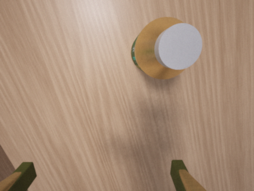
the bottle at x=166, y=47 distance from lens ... 9 centimeters
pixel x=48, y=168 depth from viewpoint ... 26 centimeters
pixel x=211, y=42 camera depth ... 20 centimeters
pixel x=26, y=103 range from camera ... 22 centimeters
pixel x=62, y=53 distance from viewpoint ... 20 centimeters
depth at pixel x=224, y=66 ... 21 centimeters
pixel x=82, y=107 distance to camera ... 23 centimeters
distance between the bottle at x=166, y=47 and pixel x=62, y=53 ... 17 centimeters
